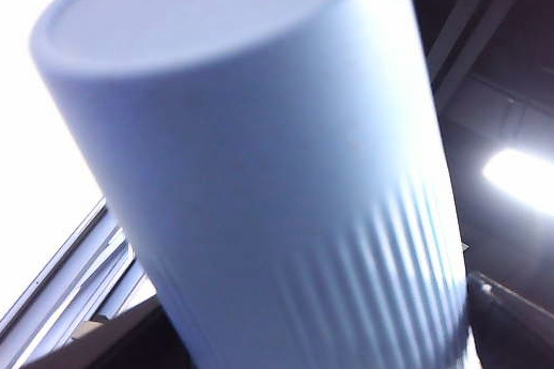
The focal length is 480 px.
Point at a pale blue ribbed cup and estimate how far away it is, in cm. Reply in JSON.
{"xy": [237, 80], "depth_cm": 6.9}
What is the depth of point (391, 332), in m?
0.100
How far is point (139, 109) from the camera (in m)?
0.071
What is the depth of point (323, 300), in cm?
9.1
